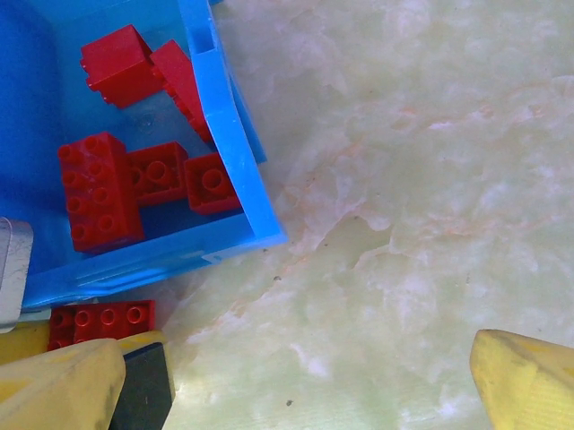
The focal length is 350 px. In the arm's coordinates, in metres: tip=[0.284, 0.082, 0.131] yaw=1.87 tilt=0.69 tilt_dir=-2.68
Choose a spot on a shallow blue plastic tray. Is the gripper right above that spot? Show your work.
Shallow blue plastic tray: pixel (50, 109)
Where the gripper would land: (322, 324)
Offset right in the picture ~ -0.184 m
Offset up in the picture ~ 0.150 m
Picture right, in the arm's axes = (cos(yaw), sin(yaw)) = (cos(1.87), sin(1.87)) = (-0.295, 0.956)
Picture up, in the arm's axes = (-sin(yaw), cos(yaw)) = (-0.956, -0.295)
Move = offset right * picture right + offset up * picture up = -0.184 * (-0.295, 0.956) + 0.150 * (-0.956, -0.295) = (-0.089, -0.220) m
Target = tip + move = (0.284, 0.082) + (-0.089, -0.220) = (0.195, -0.138) m
Length of the move = sqrt((-0.089)**2 + (-0.220)**2) = 0.237 m
Lined up (within 0.02 m)? 0.237 >= 0.02, so no
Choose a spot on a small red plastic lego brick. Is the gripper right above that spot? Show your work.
Small red plastic lego brick: pixel (96, 178)
Where the gripper would land: (322, 324)
Offset right in the picture ~ -0.118 m
Offset up in the picture ~ 0.082 m
Picture right, in the arm's axes = (cos(yaw), sin(yaw)) = (cos(1.87), sin(1.87)) = (-0.295, 0.956)
Picture up, in the arm's axes = (-sin(yaw), cos(yaw)) = (-0.956, -0.295)
Move = offset right * picture right + offset up * picture up = -0.118 * (-0.295, 0.956) + 0.082 * (-0.956, -0.295) = (-0.044, -0.137) m
Target = tip + move = (0.284, 0.082) + (-0.044, -0.137) = (0.240, -0.055) m
Length of the move = sqrt((-0.044)**2 + (-0.137)**2) = 0.144 m
Lined up (within 0.02 m)? 0.144 >= 0.02, so no
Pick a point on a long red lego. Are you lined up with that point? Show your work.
Long red lego: pixel (156, 166)
Where the gripper would land: (322, 324)
Offset right in the picture ~ -0.097 m
Offset up in the picture ~ 0.097 m
Picture right, in the arm's axes = (cos(yaw), sin(yaw)) = (cos(1.87), sin(1.87)) = (-0.295, 0.956)
Picture up, in the arm's axes = (-sin(yaw), cos(yaw)) = (-0.956, -0.295)
Move = offset right * picture right + offset up * picture up = -0.097 * (-0.295, 0.956) + 0.097 * (-0.956, -0.295) = (-0.064, -0.121) m
Target = tip + move = (0.284, 0.082) + (-0.064, -0.121) = (0.220, -0.039) m
Length of the move = sqrt((-0.064)**2 + (-0.121)**2) = 0.137 m
Lined up (within 0.02 m)? 0.137 >= 0.02, so no
